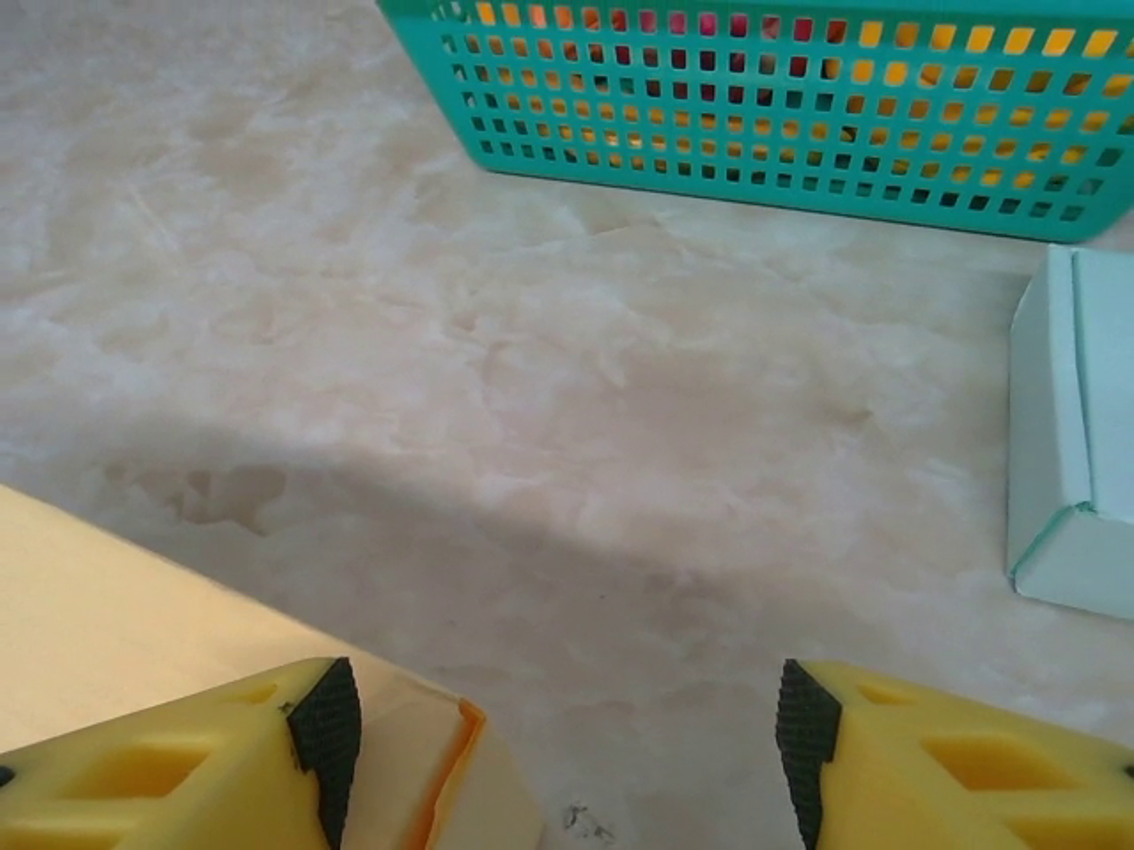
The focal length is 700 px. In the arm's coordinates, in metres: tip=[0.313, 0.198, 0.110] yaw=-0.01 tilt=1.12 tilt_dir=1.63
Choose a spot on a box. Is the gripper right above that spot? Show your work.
Box: pixel (1072, 326)
Spot straight below the gripper: (621, 823)
Offset right in the image: about 0.139 m
Offset up in the image: about 0.117 m
Image right, in the arm's axes = (cos(yaw), sin(yaw)) = (cos(-0.01), sin(-0.01)) = (1.000, -0.010)
Image up, in the arm's axes = (-sin(yaw), cos(yaw)) = (0.010, 1.000)
Move = offset right * image right + offset up * image up = 0.139 * (1.000, -0.010) + 0.117 * (0.010, 1.000) = (0.140, 0.116) m
New position = tip + move = (0.313, 0.198) + (0.140, 0.116) = (0.453, 0.314) m
Distance to move = sqrt(0.140^2 + 0.116^2) = 0.182 m
Lined up (within 0.02 m)? 0.182 >= 0.02, so no
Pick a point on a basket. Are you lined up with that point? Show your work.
Basket: pixel (947, 114)
Spot straight below the gripper: (621, 823)
Offset right in the image: about 0.127 m
Offset up in the image: about 0.204 m
Image right, in the arm's axes = (cos(yaw), sin(yaw)) = (cos(-0.01), sin(-0.01)) = (1.000, -0.010)
Image up, in the arm's axes = (-sin(yaw), cos(yaw)) = (0.010, 1.000)
Move = offset right * image right + offset up * image up = 0.127 * (1.000, -0.010) + 0.204 * (0.010, 1.000) = (0.129, 0.203) m
New position = tip + move = (0.313, 0.198) + (0.129, 0.203) = (0.442, 0.401) m
Distance to move = sqrt(0.129^2 + 0.203^2) = 0.241 m
Lined up (within 0.02 m)? 0.241 >= 0.02, so no
